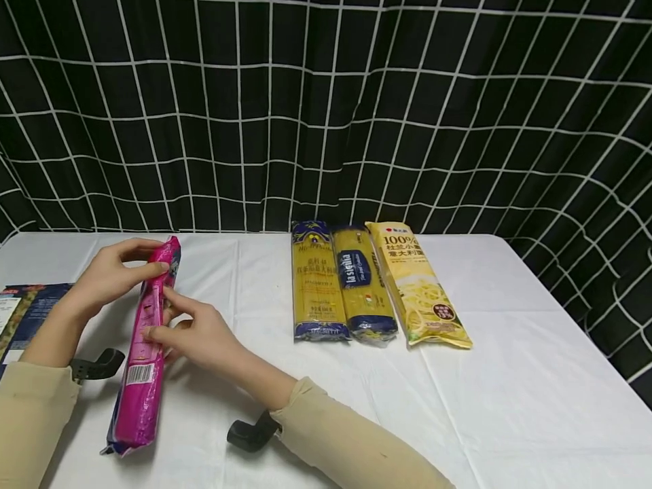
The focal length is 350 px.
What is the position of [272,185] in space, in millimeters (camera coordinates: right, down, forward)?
(-100, -123, 659)

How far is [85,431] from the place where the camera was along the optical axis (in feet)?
1.25

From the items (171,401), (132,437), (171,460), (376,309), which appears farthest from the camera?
(376,309)

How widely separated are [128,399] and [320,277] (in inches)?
13.46

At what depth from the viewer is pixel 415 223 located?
29.74 inches

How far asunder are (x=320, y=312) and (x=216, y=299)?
0.17 m

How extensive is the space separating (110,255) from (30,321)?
0.15 metres

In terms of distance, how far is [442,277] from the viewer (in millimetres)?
671

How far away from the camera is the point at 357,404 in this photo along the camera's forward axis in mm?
473

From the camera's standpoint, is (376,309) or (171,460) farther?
(376,309)

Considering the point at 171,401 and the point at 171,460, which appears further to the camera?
the point at 171,401

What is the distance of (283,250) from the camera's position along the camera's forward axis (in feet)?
2.25

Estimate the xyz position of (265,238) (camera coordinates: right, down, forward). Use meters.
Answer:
(-0.123, -0.013, 0.709)

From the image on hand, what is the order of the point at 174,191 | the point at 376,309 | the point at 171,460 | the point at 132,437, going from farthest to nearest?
the point at 174,191 > the point at 376,309 > the point at 171,460 > the point at 132,437

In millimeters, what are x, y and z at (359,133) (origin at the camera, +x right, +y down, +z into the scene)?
(56, -209, 624)

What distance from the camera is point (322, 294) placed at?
57.5 centimetres

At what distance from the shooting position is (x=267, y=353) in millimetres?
501

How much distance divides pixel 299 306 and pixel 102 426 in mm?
315

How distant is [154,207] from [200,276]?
17.7 centimetres

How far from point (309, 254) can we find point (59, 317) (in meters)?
0.40

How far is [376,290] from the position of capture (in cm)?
58.9

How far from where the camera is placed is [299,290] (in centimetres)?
58.4

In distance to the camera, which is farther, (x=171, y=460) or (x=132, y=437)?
(x=171, y=460)
